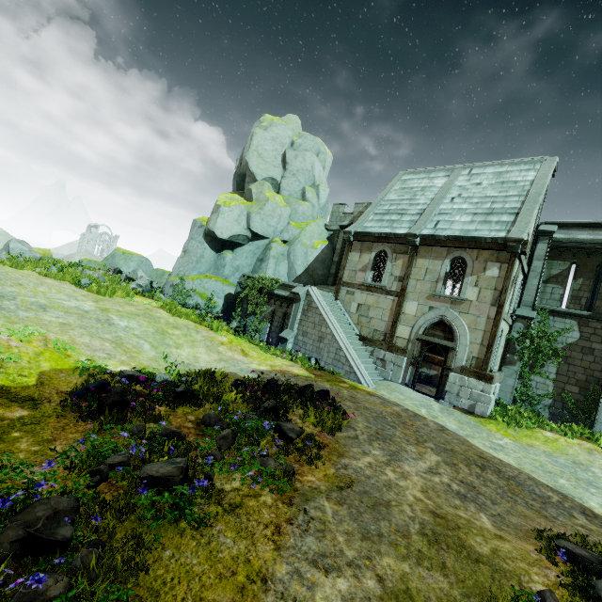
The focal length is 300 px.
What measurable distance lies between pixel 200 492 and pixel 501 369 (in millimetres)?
16432

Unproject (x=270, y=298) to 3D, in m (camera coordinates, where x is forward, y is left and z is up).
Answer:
(18.05, 1.83, 0.14)

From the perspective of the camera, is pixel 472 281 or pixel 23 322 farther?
pixel 472 281

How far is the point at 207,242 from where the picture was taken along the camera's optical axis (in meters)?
21.8

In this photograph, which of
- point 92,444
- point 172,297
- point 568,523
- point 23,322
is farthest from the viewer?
point 172,297

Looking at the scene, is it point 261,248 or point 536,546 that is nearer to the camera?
point 536,546

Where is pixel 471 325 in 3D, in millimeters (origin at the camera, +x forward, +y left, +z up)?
(13320, -7555, -1103)

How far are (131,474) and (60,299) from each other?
29.3 feet

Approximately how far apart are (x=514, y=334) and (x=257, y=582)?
1700 cm

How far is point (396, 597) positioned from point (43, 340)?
28.7 ft

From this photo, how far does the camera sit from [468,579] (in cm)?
383

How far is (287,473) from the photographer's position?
4879mm

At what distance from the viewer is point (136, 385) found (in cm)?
716

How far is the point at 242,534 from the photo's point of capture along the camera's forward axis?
3625 mm

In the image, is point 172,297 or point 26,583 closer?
point 26,583

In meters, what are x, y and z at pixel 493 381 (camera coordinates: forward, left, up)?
(12.43, -7.94, -3.32)

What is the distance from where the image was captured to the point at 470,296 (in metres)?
13.5

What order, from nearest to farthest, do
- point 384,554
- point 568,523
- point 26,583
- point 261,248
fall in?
point 26,583, point 384,554, point 568,523, point 261,248

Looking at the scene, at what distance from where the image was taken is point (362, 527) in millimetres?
4289

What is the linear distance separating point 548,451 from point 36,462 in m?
14.0

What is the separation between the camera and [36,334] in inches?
295

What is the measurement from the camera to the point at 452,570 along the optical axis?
3914 mm

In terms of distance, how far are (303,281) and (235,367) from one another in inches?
463
